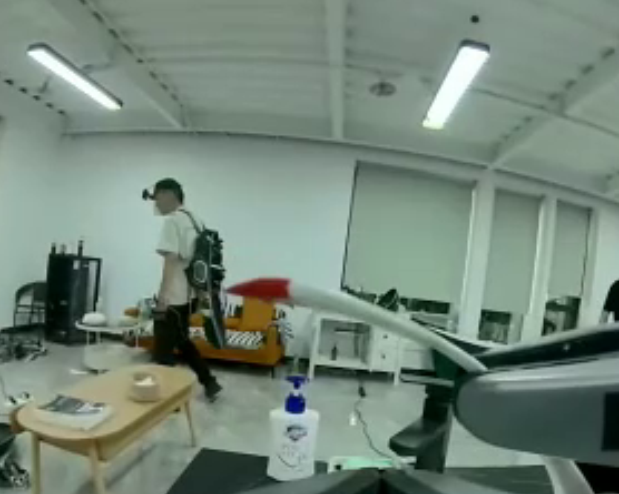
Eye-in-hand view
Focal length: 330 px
pump bottle (x, y):
297,430
